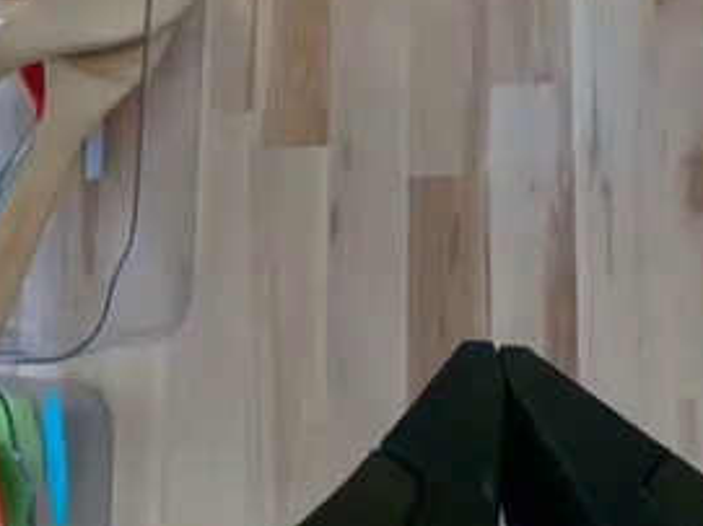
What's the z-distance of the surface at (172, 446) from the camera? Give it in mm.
470mm.
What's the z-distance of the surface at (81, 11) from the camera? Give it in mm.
458mm.
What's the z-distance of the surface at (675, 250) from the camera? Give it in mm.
421mm.
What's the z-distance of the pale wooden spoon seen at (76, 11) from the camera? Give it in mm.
458mm.
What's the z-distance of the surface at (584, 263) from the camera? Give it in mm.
431mm.
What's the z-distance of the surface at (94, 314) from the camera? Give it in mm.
488mm.
